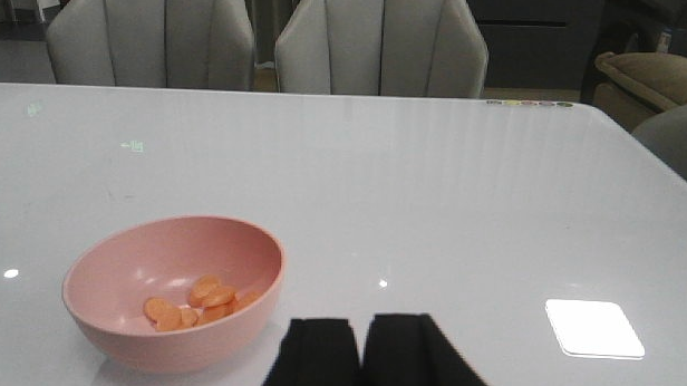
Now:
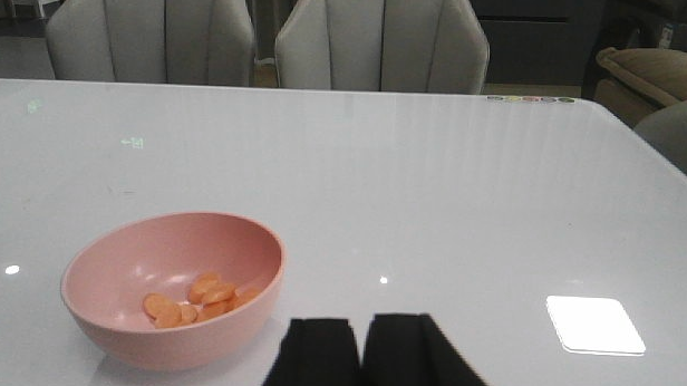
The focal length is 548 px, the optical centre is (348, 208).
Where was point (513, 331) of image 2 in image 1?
[512, 334]
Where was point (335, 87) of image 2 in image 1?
[334, 91]
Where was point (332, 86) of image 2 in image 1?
[332, 90]
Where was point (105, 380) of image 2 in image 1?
[106, 384]
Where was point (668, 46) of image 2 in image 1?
[667, 50]
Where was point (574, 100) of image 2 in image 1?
[573, 105]
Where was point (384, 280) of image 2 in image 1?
[383, 283]
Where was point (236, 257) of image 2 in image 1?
[237, 260]
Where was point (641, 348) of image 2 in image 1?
[641, 352]
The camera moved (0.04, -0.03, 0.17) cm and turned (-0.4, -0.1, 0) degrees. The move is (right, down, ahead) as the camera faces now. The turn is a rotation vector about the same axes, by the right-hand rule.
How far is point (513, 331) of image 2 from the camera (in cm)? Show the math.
In image 1: (512, 334)
Lens distortion: small
Corrected for the turn = (512, 334) rotated by (0.4, 0.1, 0) degrees = (513, 330)
Shift in y = 330 − 331 = -1 px, too small to triangulate
Depth by eye ≈ 38.8 cm
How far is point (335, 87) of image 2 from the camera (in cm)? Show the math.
In image 1: (334, 91)
Lens distortion: small
Corrected for the turn = (334, 91) rotated by (0.4, 0.1, 0) degrees = (335, 87)
Shift in x = 335 − 335 = 0 px, too small to triangulate
Depth by eye ≈ 129.8 cm
